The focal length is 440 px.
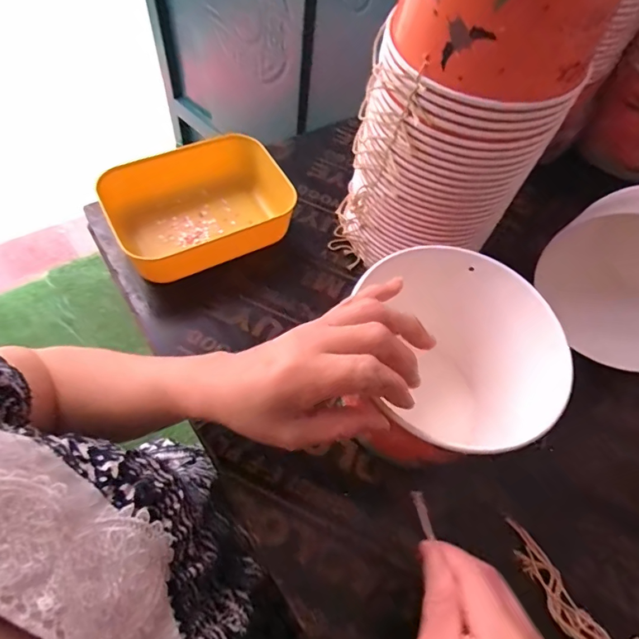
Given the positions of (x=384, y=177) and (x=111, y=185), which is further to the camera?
(x=111, y=185)

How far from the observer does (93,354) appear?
36.4 centimetres

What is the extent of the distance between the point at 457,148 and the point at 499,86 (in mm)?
63

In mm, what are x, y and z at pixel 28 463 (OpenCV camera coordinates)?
(-156, 77, 234)

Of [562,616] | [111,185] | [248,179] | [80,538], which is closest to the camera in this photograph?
[80,538]

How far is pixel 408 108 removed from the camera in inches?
13.54

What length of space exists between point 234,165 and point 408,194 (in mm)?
242

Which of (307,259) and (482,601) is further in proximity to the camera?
(307,259)

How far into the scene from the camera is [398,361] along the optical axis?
25.9cm

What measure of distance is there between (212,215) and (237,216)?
0.098ft

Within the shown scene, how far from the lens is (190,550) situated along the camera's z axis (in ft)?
0.962

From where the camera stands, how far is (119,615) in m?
0.220

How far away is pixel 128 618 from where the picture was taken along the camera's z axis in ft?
0.735

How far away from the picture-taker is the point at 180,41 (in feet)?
4.818

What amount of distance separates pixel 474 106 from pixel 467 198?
0.353 ft

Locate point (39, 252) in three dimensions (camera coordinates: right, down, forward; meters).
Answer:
(-0.977, -0.233, 1.522)

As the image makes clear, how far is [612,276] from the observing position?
0.474 metres

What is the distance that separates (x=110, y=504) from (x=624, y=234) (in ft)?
1.742

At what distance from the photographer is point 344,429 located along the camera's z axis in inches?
10.17

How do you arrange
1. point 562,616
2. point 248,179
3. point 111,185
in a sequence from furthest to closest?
point 248,179
point 111,185
point 562,616

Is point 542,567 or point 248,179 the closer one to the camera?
point 542,567

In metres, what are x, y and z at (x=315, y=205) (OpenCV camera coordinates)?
(-0.005, -0.147, 0.561)

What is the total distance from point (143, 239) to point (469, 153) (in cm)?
36.1
